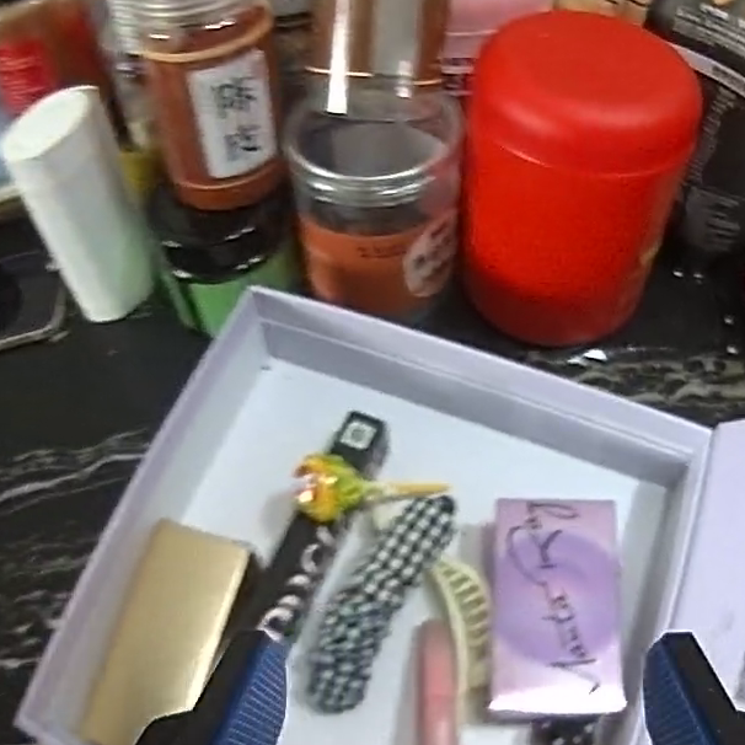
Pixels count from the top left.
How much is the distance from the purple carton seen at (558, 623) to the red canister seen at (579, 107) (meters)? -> Just about 0.201 meters.
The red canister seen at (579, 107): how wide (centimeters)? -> Looks like 9.1 centimeters.
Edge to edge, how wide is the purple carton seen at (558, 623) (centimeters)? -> That'd be about 5.0 centimeters.
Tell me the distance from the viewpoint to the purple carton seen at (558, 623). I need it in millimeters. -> It's about 284 millimeters away.
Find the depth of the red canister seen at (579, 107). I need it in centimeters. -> Its depth is about 27.2 centimeters.
